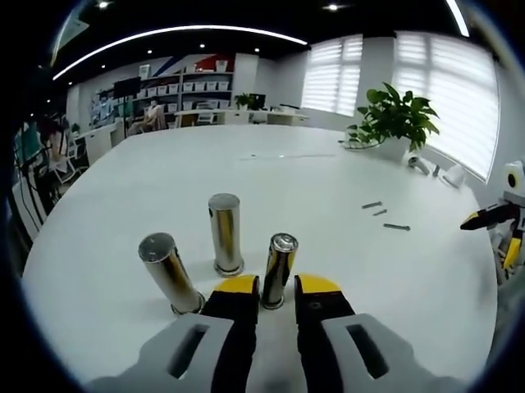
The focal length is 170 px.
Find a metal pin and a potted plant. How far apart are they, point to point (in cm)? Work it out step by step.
Metal pin: at (283, 243), depth ≈ 8.4 cm
Potted plant: at (396, 120), depth ≈ 54.6 cm
Offset in the image plane ≈ 63.3 cm
Depth offset = 54.6 - 8.4 = 46.2 cm
Total distance = √(offset in the image plane² + depth offset²) = √(63.3² + 46.2²) = 78.4 cm
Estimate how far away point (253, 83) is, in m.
4.282
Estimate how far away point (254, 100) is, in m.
3.040
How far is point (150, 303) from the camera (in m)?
0.087
